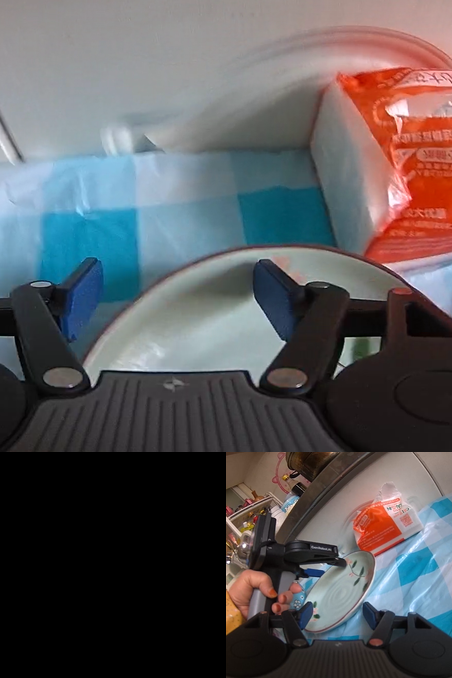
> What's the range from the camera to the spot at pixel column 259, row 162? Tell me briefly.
Estimated at 20.2 cm.
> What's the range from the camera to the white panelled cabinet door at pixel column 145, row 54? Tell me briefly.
Estimated at 14.2 cm.
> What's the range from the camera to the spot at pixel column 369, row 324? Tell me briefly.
Estimated at 9.2 cm.
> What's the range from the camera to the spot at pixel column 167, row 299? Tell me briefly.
Estimated at 13.4 cm.
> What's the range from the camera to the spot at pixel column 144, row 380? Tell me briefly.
Estimated at 6.3 cm.
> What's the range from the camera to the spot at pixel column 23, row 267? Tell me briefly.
Estimated at 16.4 cm.
